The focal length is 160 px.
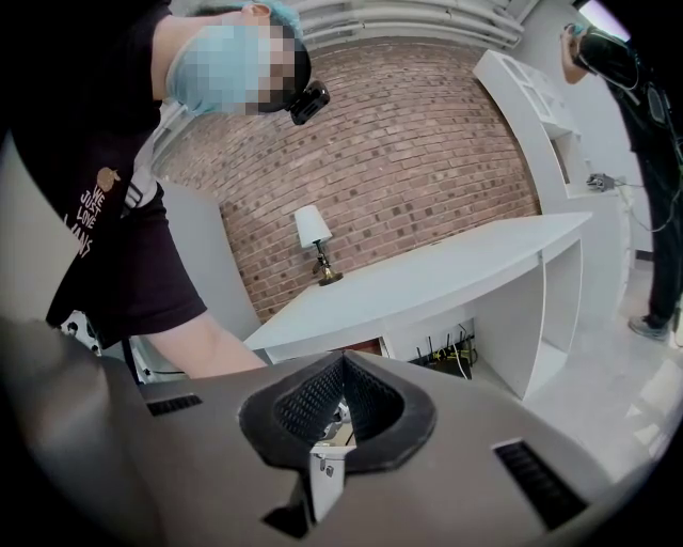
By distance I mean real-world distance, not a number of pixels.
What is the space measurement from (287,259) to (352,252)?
15.38 inches

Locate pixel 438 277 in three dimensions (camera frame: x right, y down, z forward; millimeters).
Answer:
(235, 20, 356)

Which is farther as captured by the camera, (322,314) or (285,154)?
(285,154)

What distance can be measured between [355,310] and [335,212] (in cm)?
66.0

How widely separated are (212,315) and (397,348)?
41.24 inches

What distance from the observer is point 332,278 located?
786mm

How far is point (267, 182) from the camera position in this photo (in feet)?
2.846

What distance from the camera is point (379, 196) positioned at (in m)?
0.834

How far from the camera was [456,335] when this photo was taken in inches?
34.46

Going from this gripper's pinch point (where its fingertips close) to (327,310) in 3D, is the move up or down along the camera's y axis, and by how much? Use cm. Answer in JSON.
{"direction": "down", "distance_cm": 6.0}

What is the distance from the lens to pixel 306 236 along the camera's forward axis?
73.8 centimetres

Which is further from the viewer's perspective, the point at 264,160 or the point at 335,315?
the point at 264,160

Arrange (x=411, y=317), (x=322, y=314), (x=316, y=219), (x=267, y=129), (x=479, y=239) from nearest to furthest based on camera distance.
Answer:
(x=411, y=317)
(x=322, y=314)
(x=479, y=239)
(x=316, y=219)
(x=267, y=129)

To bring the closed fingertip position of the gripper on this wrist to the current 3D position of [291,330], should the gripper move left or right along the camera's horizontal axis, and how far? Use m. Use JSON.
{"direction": "left", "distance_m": 0.115}

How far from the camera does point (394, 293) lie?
0.371m

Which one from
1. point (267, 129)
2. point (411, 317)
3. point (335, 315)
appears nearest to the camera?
point (411, 317)

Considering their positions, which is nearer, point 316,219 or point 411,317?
point 411,317

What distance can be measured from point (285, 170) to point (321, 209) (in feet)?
1.140

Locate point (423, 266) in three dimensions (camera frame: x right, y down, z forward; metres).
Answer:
(0.267, -0.009, 0.492)

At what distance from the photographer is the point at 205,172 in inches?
34.82

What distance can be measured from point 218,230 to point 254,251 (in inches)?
10.24

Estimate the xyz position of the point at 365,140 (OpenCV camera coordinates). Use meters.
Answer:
(0.139, -0.758, 0.786)

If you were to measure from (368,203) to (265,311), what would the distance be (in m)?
0.945

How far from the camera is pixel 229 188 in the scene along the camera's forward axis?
2.921 ft

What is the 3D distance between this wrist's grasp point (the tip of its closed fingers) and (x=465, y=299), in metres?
0.298

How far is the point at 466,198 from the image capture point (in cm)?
78.5

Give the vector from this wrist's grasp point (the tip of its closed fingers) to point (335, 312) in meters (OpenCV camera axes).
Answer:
(-0.009, 0.054, 0.281)
